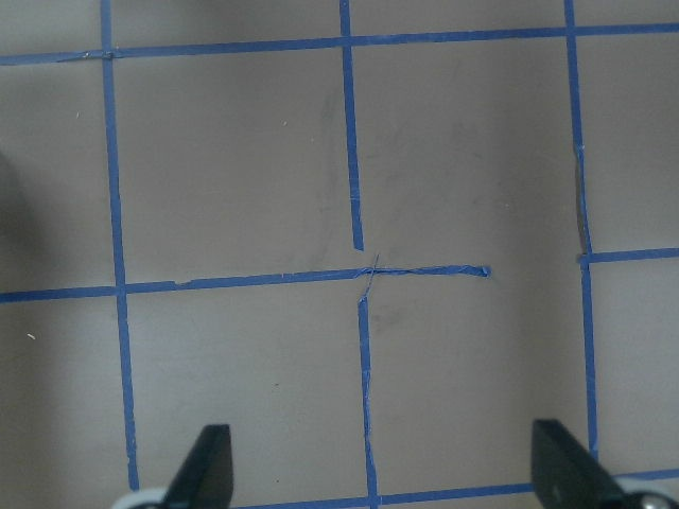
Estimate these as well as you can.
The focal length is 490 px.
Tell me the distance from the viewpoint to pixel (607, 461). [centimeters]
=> about 52.7 centimeters
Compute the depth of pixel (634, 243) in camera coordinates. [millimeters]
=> about 521 millimeters
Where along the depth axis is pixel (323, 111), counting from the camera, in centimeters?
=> about 50.3 centimeters
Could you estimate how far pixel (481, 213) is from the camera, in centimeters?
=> about 51.3 centimeters
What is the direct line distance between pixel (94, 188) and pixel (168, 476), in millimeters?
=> about 304 millimeters
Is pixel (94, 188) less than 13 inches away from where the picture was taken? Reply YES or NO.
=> NO
